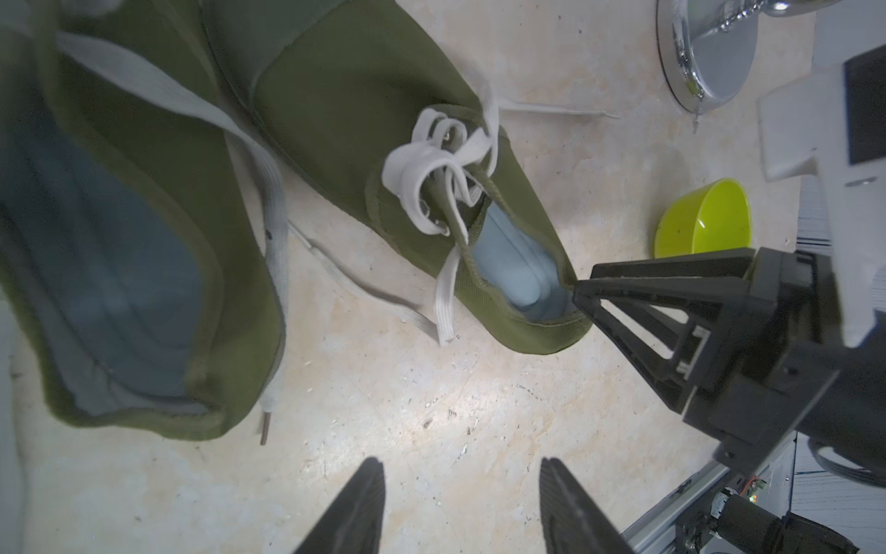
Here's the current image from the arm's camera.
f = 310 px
the lime green bowl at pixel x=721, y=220 left-right relation to gripper: Right
